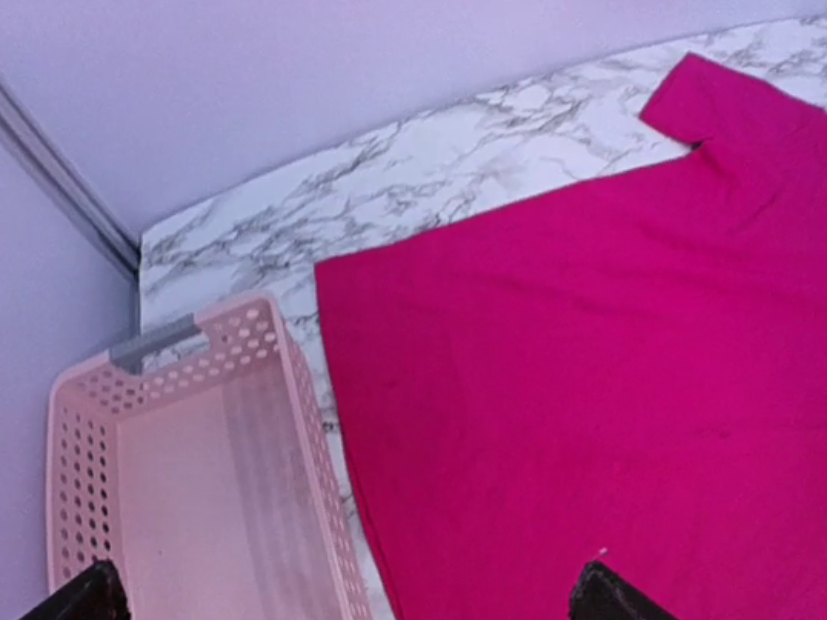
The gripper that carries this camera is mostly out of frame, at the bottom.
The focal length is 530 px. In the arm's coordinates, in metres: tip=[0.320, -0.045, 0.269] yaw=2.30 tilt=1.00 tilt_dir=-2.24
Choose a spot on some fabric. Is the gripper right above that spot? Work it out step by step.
Fabric: pixel (591, 370)
Spot straight below the gripper: (448, 611)
Offset right in the image ≈ 0.117 m
Offset up in the image ≈ 0.157 m
Image right, in the arm's axes = (cos(yaw), sin(yaw)) = (cos(2.30), sin(2.30)) = (-0.666, 0.746)
Image up, in the arm's axes = (-sin(yaw), cos(yaw)) = (-0.746, -0.666)
Move = offset right × image right + offset up × image up = 0.117 × (-0.666, 0.746) + 0.157 × (-0.746, -0.666) = (-0.195, -0.017) m
New position = tip + move = (0.320, -0.045) + (-0.195, -0.017) = (0.125, -0.062) m
Distance to move = √((-0.195)² + (-0.017)²) = 0.196 m
Lined up (within 0.02 m)? 0.196 ≥ 0.02, so no
